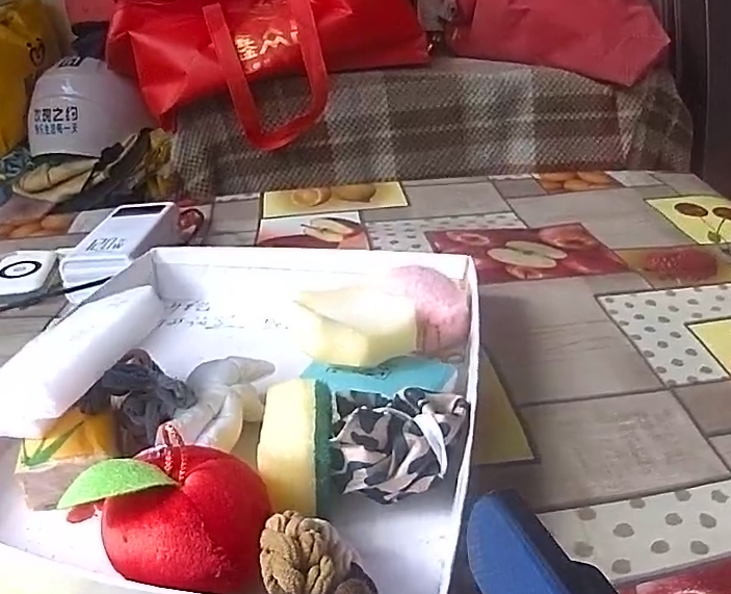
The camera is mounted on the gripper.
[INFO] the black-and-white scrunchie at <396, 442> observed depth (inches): 10.0
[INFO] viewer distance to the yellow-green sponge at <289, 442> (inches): 10.0
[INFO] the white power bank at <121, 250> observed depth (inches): 19.3
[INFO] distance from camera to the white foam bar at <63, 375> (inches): 9.6
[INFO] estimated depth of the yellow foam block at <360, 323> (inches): 12.8
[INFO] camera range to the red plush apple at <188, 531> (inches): 8.1
